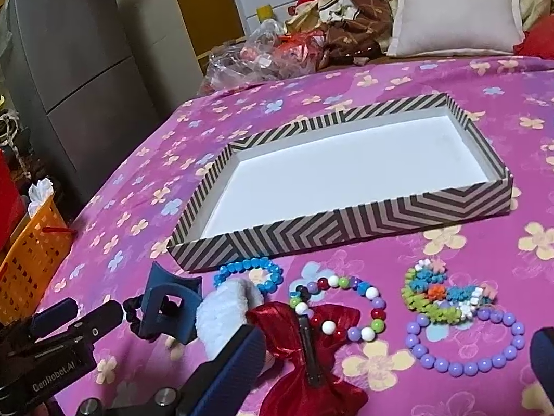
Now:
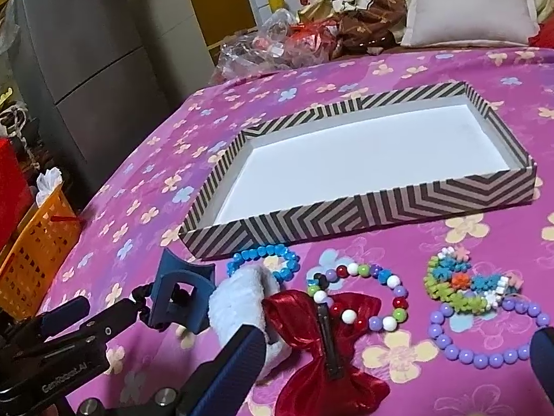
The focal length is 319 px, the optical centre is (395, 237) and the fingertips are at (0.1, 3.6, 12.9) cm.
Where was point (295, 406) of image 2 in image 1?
[278, 413]
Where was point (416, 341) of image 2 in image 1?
[394, 351]
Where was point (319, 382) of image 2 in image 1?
[300, 391]
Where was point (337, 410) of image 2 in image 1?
out of view
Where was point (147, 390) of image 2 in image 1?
[143, 394]
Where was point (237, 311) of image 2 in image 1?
[222, 323]
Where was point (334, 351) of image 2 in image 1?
[314, 360]
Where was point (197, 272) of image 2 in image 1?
[184, 285]
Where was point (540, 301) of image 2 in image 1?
[515, 311]
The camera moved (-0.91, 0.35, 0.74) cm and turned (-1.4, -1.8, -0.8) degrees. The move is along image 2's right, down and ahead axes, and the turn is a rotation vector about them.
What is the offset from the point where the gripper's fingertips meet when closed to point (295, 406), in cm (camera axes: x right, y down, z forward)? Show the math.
Match in image 1: (278, 413)
Lens distortion: too large to triangulate
Depth ≈ 14.7 cm
Right of the camera ≈ -5.3 cm
Down from the camera ≈ 9.0 cm
Offset = (right, down, depth) − fingertips = (-5.3, 9.0, 14.7) − (0.1, 3.6, 12.9) = (-5.4, 5.4, 1.8) cm
Between the fingers? no
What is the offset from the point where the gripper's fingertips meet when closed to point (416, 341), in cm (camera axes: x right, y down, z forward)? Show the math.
Match in image 1: (394, 351)
Lens distortion: too large to triangulate
Depth ≈ 19.5 cm
Right of the camera ≈ 1.4 cm
Down from the camera ≈ 6.7 cm
Offset = (right, down, depth) − fingertips = (1.4, 6.7, 19.5) − (0.1, 3.6, 12.9) = (1.3, 3.1, 6.6) cm
Between the fingers? no
